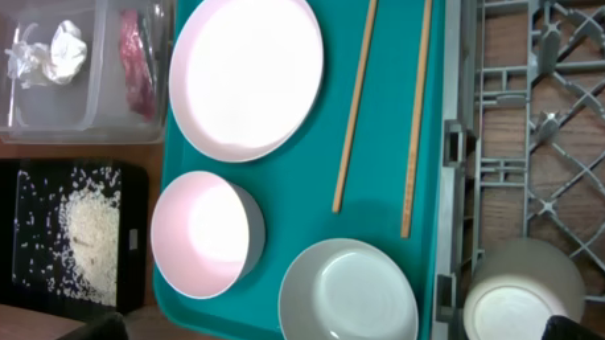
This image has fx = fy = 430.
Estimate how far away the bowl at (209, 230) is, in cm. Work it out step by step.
Real size ≈ 12.0 cm
Opposite edges: (177, 291), (231, 184)
Apparent size = √((231 - 177)² + (291 - 184)²) = 120 px
Distance = focal length × real size / apparent size = 430 × 12.0 / 120 = 43.0 cm
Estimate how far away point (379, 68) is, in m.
0.387
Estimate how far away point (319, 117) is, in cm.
41.1
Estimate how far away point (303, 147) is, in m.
0.416
